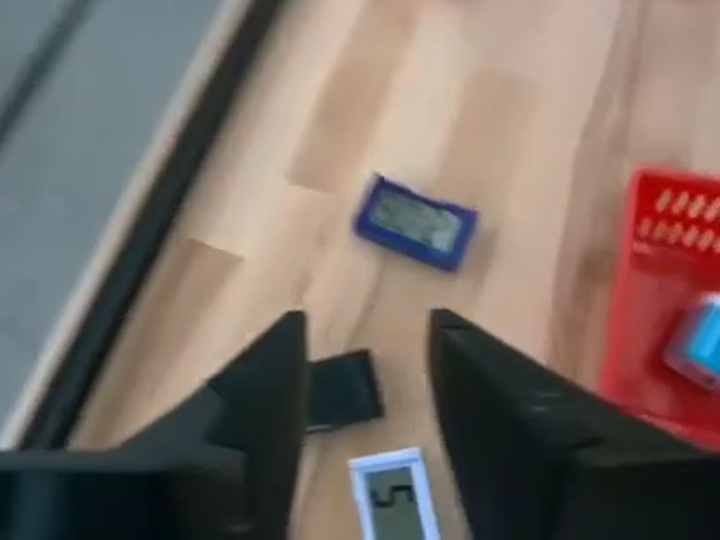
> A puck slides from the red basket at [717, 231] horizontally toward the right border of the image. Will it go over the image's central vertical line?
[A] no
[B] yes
[A] no
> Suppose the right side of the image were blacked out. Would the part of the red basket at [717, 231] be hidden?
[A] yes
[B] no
[A] yes
